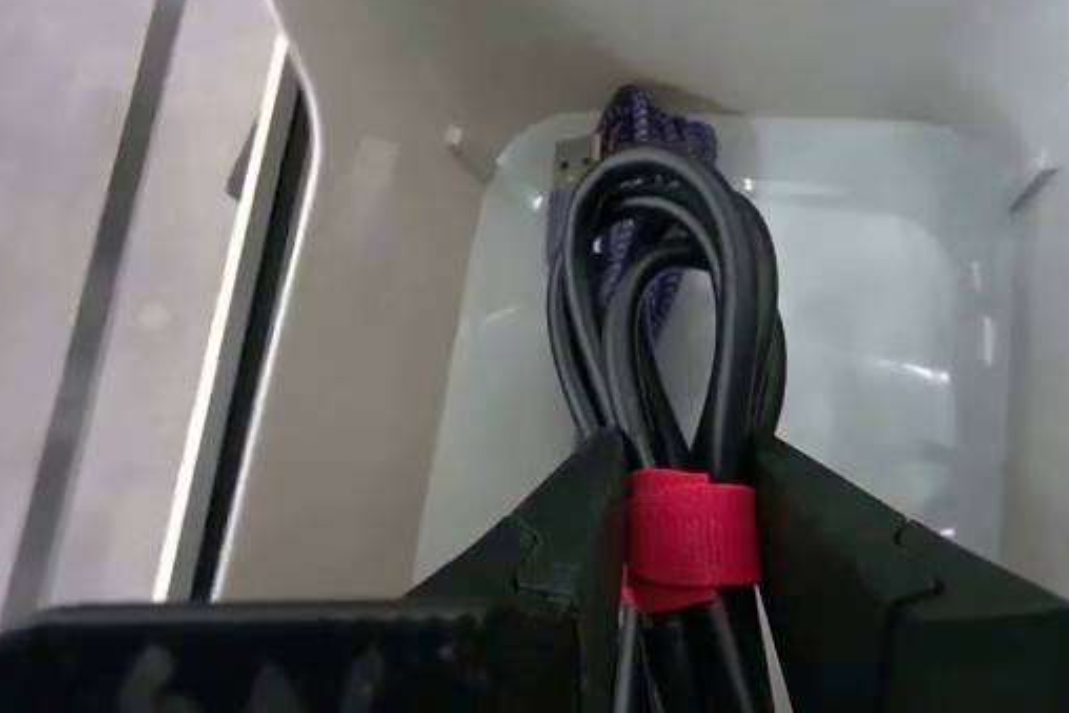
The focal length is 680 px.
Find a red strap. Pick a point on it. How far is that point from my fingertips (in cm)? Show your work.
Where the fingertips would meet: at (690, 462), depth ≈ 11.0 cm
Red strap: at (693, 514), depth ≈ 8.8 cm
Ahead = object depth - fingertip depth = 8.8 - 11.0 = -2.2 cm
Right of the fingertips ≈ -0.2 cm
Down from the fingertips ≈ 0.3 cm
Distance = sqrt(ahead^2 + right^2 + down^2) = sqrt((-2.2)^2 + (-0.2)^2 + 0.3^2) = 2.2 cm
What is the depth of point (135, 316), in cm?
112.2
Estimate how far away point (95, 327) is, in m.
1.134
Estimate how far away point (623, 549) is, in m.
0.090
